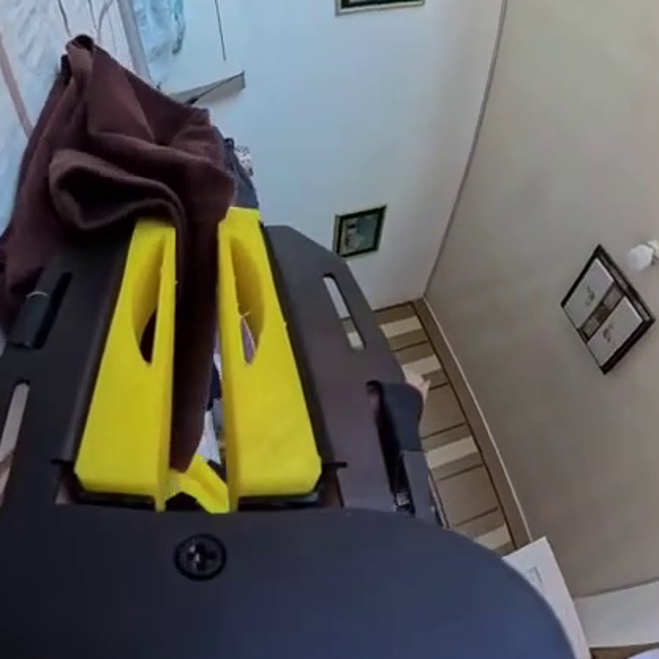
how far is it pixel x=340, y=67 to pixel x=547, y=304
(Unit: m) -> 2.40
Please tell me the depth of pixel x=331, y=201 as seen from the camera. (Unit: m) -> 3.67
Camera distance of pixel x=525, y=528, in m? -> 4.08
